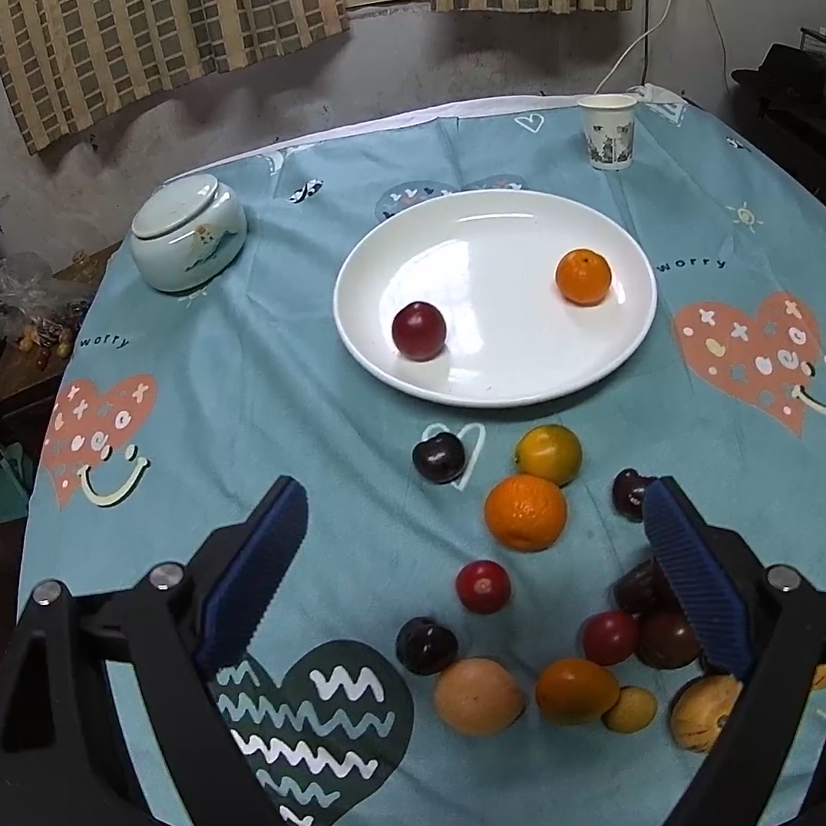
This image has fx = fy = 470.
which one is more distant the small round brown fruit at <702, 711> or the large white plate
Answer: The large white plate.
Planning a pinch grasp on the orange at <522, 510>: how wide is it in centimeters?
Answer: 4.5 cm.
What's the as-the-crow-flies distance from the small round brown fruit at <702, 711> to the paper cup at <608, 115> in centimeters?
Answer: 53.9 cm.
What's nearer the camera in this picture, the orange at <522, 510> or the paper cup?
Answer: The orange.
